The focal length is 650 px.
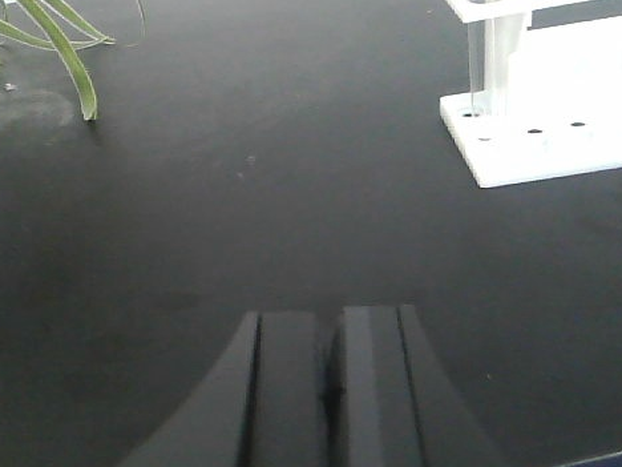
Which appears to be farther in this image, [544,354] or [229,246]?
[229,246]

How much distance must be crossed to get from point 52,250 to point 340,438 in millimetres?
342

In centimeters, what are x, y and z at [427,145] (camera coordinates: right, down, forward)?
(7.6, -5.7, 42.4)

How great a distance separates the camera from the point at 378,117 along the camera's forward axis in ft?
1.52

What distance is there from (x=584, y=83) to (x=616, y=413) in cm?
21.9

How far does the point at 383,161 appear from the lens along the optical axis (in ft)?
1.36

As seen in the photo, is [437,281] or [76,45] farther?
[76,45]

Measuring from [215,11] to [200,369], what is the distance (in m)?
0.50

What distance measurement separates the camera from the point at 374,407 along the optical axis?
0.09m

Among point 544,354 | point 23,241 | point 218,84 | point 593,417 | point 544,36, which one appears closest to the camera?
point 593,417

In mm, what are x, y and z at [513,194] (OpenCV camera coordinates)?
(115, -22, 370)

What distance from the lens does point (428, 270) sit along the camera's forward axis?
0.33 metres

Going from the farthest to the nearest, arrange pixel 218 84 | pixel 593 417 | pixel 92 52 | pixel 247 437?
pixel 92 52, pixel 218 84, pixel 593 417, pixel 247 437

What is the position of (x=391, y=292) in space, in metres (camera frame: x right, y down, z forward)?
(0.040, 0.029, 0.323)

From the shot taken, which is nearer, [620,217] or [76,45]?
[620,217]

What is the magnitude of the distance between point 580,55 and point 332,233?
0.595ft

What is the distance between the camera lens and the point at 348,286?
33.1cm

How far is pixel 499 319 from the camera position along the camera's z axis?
30.0cm

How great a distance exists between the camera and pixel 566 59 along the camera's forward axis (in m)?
0.38

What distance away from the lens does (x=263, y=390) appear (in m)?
0.10

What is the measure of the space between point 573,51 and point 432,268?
0.529 ft

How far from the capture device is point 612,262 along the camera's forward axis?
1.043ft

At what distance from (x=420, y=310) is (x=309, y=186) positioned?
0.13m
